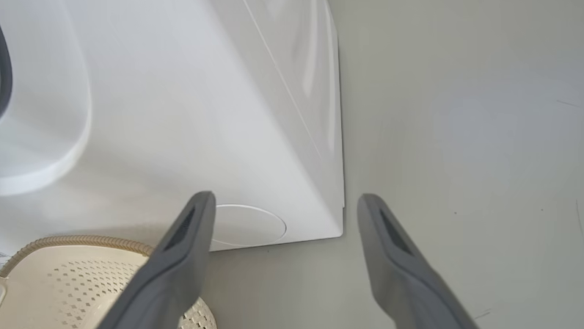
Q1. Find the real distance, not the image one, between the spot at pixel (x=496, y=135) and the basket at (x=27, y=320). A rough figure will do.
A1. I get 64 centimetres.

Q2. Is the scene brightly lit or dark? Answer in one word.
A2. Bright

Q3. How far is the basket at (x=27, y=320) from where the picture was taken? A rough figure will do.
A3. Estimated at 46 centimetres.

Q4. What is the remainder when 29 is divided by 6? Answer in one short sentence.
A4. The remainder is 5.

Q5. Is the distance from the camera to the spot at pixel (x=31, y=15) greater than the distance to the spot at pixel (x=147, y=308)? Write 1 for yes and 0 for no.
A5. 1

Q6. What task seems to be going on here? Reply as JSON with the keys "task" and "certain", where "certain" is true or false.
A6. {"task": "possibly doing laundry, with a gripper near a white appliance and a basket", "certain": false}

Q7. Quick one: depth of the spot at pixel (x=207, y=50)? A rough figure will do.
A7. It's 21 centimetres away.

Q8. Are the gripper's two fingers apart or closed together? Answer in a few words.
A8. Apart, with nothing between them

